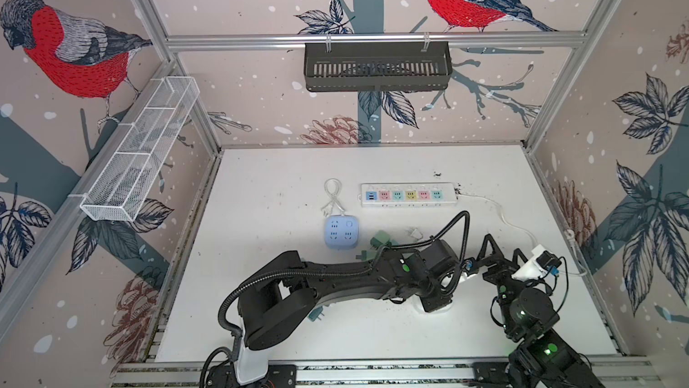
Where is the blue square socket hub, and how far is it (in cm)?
(341, 231), 97.5 cm
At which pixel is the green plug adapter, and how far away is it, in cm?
(382, 237), 97.9 cm
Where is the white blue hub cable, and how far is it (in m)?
(332, 186), 1.113 m
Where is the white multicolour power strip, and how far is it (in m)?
(372, 194), 1.063 m
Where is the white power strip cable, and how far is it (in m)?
(511, 225), 1.010 m
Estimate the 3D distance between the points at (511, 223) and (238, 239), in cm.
83.4
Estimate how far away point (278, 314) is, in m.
0.455
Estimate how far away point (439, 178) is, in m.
1.135
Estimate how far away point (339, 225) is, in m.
0.984
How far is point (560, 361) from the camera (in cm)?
59.7
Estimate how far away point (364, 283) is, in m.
0.540
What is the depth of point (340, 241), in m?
0.971
